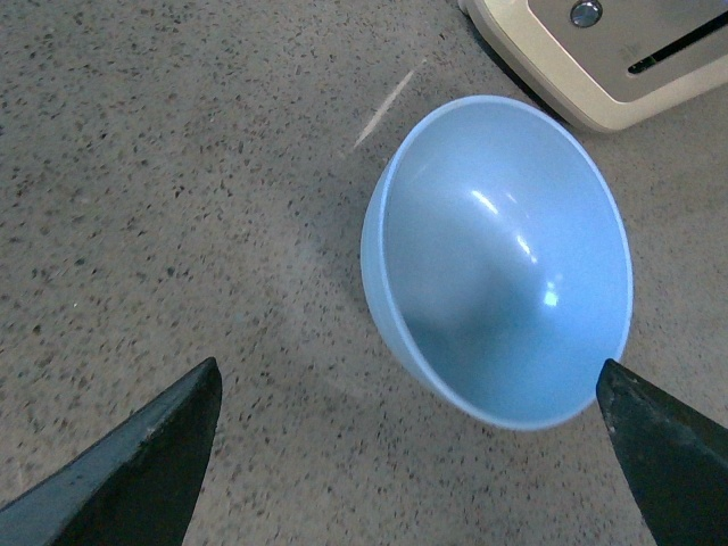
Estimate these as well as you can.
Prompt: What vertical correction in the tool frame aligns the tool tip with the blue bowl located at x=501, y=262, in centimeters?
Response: 3.8 cm down.

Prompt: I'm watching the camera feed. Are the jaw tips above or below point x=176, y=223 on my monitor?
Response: Below.

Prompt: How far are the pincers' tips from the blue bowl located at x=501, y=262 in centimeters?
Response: ~14.6 cm.

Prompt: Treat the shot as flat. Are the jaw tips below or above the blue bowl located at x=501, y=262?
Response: Below.

